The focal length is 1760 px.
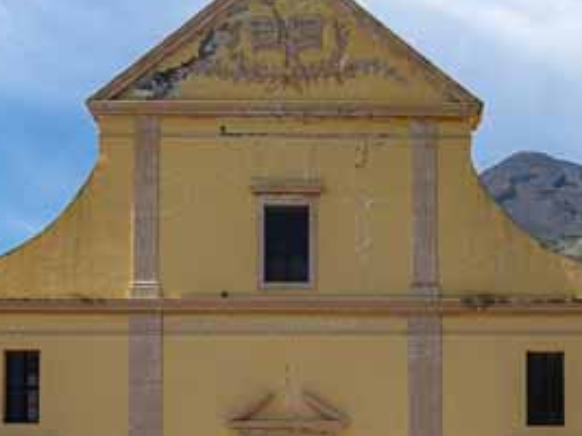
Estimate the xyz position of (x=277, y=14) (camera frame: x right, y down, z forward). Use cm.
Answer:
(-25, -383, 3321)

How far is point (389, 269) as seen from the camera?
32772 millimetres

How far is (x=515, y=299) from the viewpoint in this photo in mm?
32407

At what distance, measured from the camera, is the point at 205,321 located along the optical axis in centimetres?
3258

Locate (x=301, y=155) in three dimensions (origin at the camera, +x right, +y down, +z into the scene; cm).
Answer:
(20, -116, 3302)

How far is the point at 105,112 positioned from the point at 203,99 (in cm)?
184

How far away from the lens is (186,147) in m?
33.1

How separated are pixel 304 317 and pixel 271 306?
637mm

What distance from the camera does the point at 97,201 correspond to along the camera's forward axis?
108 feet

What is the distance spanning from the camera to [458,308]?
106ft

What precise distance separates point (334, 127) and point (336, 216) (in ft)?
5.54

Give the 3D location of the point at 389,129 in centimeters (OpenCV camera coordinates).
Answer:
(184, -166, 3303)

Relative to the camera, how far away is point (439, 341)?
3239 centimetres

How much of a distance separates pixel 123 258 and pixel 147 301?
101cm

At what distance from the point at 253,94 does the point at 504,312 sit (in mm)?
6198

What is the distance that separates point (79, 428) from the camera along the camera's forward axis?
3227 cm

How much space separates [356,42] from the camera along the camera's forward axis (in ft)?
109

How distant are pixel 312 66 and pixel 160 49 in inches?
113
